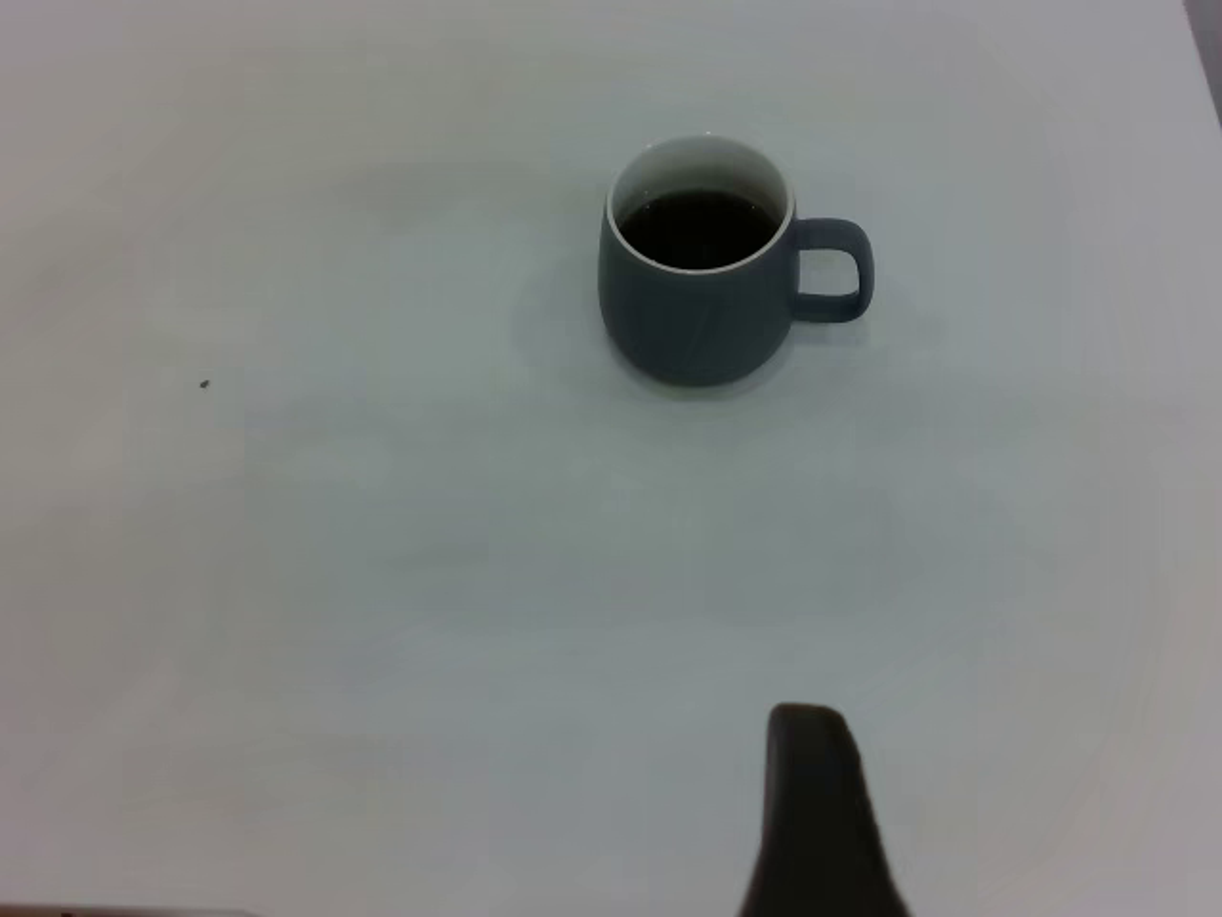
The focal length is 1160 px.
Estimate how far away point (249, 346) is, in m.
0.572
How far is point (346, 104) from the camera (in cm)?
64.9
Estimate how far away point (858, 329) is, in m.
0.567
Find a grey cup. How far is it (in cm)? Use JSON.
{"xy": [701, 287], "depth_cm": 48.9}
